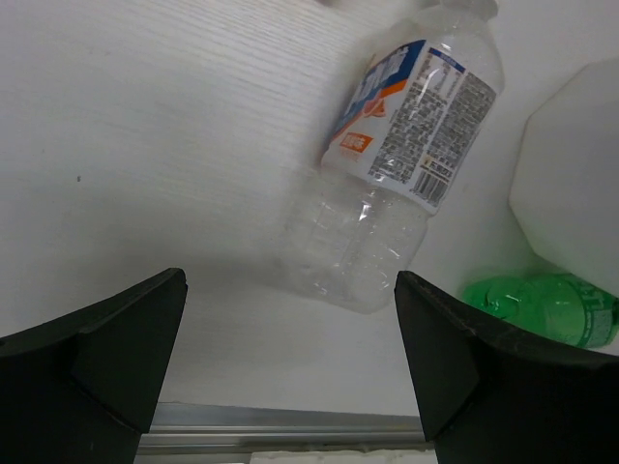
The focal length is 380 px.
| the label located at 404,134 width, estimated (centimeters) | 7 |
